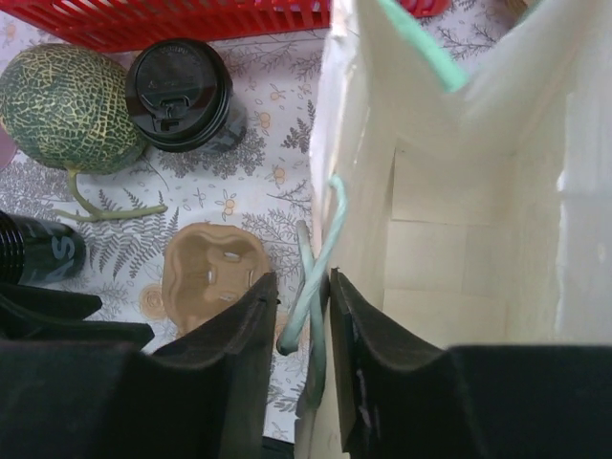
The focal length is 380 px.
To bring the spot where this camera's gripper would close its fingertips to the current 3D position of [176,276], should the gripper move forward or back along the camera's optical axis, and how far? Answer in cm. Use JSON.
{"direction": "forward", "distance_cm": 20.8}

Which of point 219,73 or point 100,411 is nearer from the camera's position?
point 100,411

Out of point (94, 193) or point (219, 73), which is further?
point (94, 193)

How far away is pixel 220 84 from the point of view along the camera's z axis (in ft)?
0.955

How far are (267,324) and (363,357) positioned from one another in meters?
0.045

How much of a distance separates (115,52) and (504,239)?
0.438 meters

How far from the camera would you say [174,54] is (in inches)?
11.63

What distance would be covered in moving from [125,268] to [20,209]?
0.494ft

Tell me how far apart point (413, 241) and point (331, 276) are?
222 mm

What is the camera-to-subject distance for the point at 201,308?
0.378 m

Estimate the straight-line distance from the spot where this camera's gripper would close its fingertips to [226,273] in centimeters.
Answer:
25.5

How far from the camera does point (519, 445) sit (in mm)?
29

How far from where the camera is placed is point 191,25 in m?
0.353

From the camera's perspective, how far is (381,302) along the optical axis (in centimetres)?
33.6

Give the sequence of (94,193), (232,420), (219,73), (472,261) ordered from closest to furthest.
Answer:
(232,420)
(219,73)
(472,261)
(94,193)

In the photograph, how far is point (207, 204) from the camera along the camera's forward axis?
15.61 inches

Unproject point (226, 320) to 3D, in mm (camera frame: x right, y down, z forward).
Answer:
(-20, 22, 95)

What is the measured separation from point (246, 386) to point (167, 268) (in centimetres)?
30.2

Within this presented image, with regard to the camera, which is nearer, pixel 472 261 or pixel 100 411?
pixel 100 411

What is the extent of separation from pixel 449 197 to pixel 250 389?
0.294m

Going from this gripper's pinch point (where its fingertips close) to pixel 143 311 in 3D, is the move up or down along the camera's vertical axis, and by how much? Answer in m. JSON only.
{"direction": "down", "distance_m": 0.065}

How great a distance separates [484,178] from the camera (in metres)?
0.318

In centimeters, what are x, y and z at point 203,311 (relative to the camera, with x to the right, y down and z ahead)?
(-10.3, 7.8, 37.5)

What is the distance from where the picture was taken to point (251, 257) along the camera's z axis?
1.263ft

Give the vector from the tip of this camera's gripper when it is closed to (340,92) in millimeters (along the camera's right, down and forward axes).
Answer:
(15, -74, -5)

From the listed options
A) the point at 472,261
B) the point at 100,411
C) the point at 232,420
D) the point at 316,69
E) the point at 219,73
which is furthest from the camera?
the point at 316,69

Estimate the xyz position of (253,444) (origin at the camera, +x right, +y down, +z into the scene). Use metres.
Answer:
(-0.012, 0.050, 0.089)
